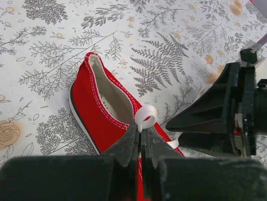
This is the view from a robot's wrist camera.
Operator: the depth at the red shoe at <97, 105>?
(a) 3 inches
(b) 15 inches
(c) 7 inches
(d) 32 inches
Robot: c
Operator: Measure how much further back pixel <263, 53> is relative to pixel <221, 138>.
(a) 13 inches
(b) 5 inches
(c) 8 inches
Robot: c
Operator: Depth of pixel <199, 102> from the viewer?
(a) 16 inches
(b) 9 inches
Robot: b
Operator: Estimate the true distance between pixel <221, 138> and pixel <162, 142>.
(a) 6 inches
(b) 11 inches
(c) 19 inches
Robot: a
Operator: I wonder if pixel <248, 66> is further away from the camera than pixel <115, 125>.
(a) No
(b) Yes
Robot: b
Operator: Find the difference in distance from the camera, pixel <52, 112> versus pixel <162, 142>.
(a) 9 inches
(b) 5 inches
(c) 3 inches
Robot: b
